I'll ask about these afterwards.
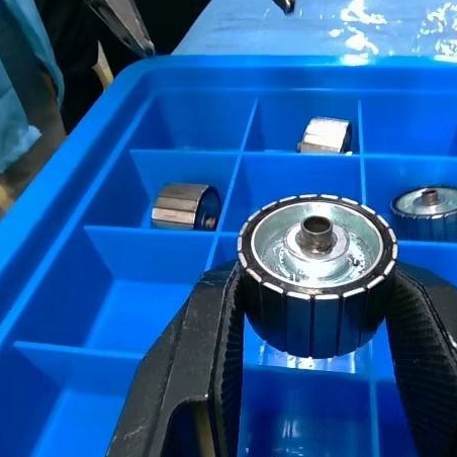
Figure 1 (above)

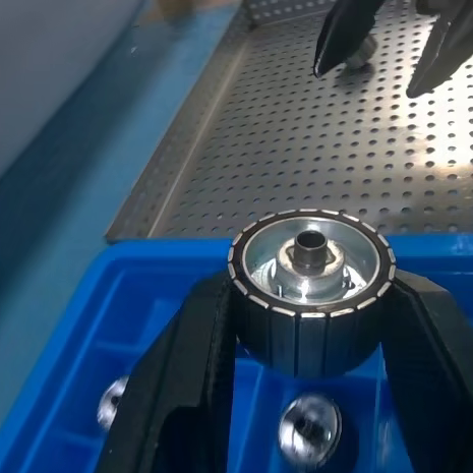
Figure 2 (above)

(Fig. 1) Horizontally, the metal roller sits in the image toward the right.
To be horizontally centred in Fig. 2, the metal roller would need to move left.
